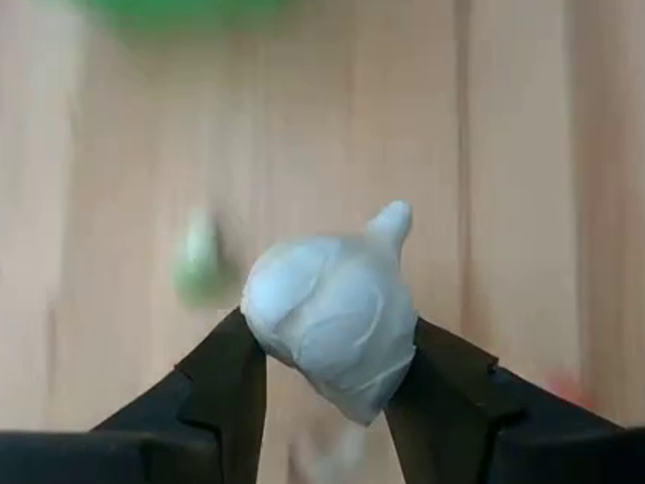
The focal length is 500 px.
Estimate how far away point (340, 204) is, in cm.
22.3
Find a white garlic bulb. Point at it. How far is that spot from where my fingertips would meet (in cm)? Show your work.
Where the fingertips would meet: at (316, 333), depth ≈ 11.0 cm
White garlic bulb: at (325, 308), depth ≈ 7.6 cm
Forward = object depth − fingertip depth = 7.6 − 11.0 = -3.4 cm
Right of the fingertips ≈ -0.2 cm
Down from the fingertips ≈ -1.0 cm
Total distance = √(forward² + right² + down²) = √((-3.4)² + (-0.2)² + (-1.0)²) = 3.5 cm
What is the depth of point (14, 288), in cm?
24.4
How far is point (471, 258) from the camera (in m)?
0.211
